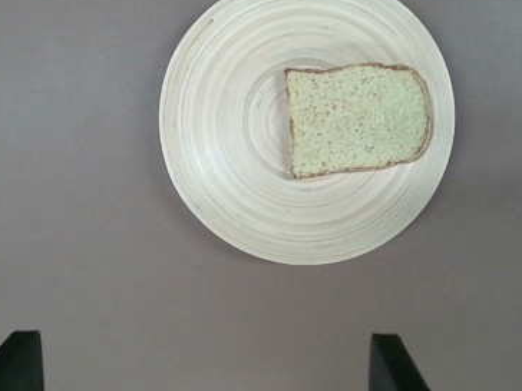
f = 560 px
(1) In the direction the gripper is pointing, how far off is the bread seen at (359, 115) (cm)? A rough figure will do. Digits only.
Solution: 42
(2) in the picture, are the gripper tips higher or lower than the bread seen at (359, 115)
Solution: lower
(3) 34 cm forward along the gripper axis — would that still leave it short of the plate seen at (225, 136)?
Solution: yes
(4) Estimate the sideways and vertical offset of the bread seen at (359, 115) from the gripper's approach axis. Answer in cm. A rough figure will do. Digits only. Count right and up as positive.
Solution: [13, 7]
